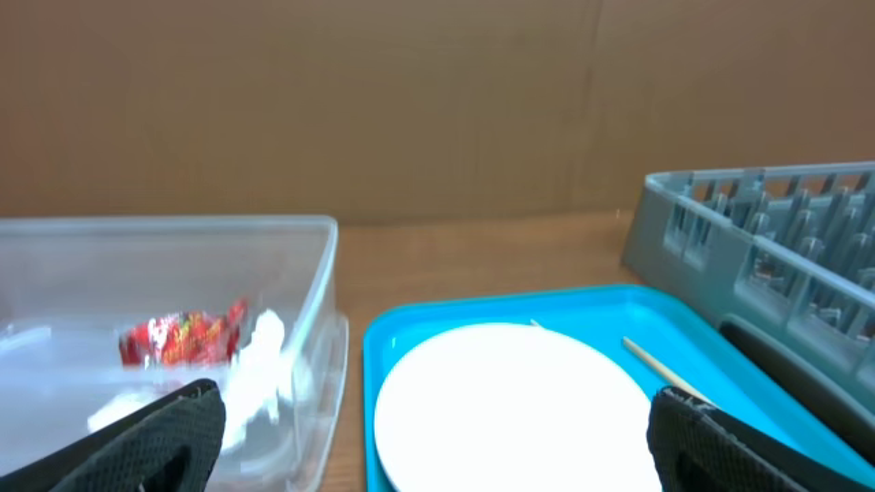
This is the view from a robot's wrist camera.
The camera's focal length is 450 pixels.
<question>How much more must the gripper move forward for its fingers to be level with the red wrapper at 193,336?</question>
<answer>about 0.167 m</answer>
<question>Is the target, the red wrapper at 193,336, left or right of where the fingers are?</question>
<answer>left</answer>
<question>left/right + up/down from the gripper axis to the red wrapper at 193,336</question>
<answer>0.163 m left / 0.111 m down</answer>
